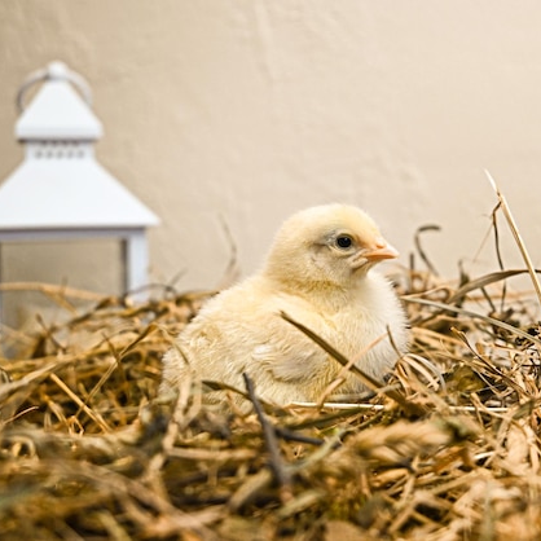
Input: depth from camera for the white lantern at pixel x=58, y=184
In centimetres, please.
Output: The depth is 63.1 centimetres.
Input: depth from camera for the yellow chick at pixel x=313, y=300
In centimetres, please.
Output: The depth is 45.2 centimetres.
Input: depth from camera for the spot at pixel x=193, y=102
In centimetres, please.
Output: The depth is 82.1 centimetres.
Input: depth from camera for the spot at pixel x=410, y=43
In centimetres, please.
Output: The depth is 75.3 centimetres.
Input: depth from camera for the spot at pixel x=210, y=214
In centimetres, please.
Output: The depth is 82.4 centimetres.
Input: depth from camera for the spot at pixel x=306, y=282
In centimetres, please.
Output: The depth is 45.5 centimetres.
